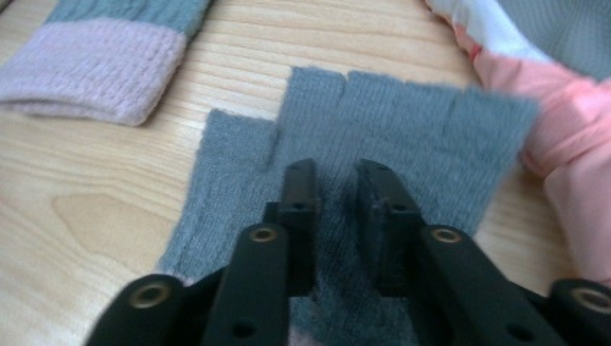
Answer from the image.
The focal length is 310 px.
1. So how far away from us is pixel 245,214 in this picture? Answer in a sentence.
The camera sees pixel 245,214 at a depth of 97 millimetres.
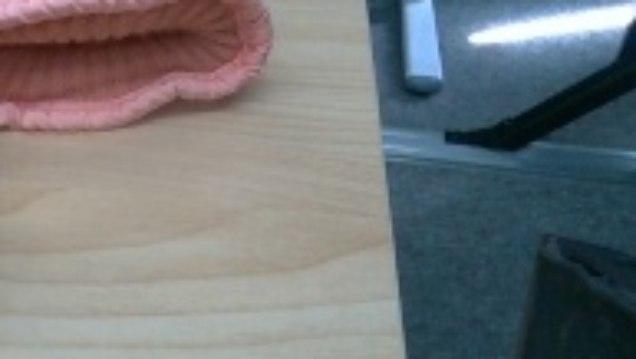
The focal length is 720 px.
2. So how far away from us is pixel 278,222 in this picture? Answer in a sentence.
The camera sees pixel 278,222 at a depth of 191 millimetres.
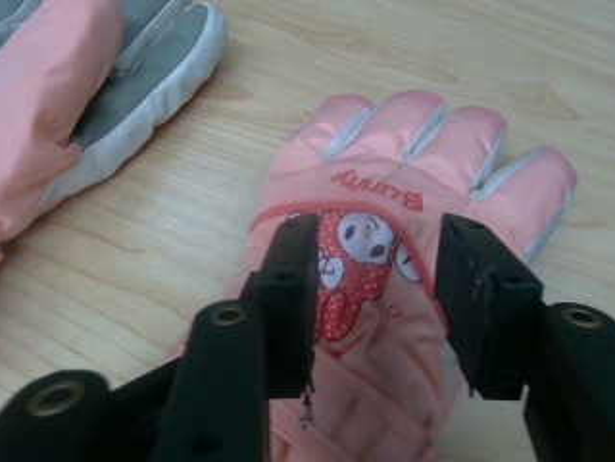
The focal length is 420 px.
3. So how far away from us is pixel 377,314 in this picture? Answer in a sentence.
The camera sees pixel 377,314 at a depth of 127 millimetres.
